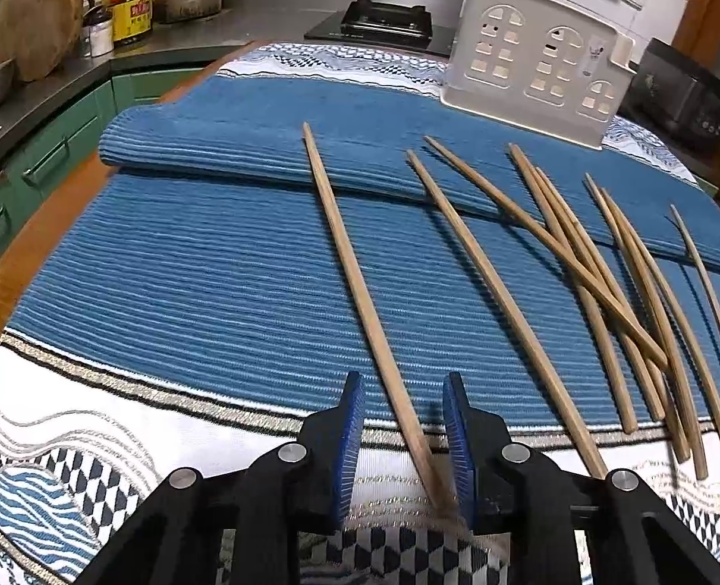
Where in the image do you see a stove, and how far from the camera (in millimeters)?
(384,19), 666 millimeters

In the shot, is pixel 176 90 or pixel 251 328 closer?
pixel 251 328

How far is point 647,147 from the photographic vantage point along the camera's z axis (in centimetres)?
39.1

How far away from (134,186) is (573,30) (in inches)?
15.17

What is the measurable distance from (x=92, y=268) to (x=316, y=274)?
132 mm

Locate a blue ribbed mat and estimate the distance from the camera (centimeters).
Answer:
(211,275), 17.3 centimeters

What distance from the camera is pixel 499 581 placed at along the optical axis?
0.304 ft

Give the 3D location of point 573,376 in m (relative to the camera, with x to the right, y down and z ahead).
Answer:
(0.102, 0.041, 0.153)

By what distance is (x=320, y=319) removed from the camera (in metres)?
0.163

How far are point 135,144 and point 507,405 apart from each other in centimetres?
27.9

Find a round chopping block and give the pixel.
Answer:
[36, 25]

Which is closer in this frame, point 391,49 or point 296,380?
point 296,380

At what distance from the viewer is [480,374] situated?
0.151 metres

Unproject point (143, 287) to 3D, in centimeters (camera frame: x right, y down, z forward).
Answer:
(-11.1, -0.2, 16.3)

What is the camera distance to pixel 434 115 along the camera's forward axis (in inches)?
11.96

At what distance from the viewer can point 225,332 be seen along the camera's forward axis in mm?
154

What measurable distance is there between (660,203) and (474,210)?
0.243m

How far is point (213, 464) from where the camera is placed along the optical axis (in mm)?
117

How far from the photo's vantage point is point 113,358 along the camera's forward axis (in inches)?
5.40

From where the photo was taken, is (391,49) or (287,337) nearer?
(287,337)
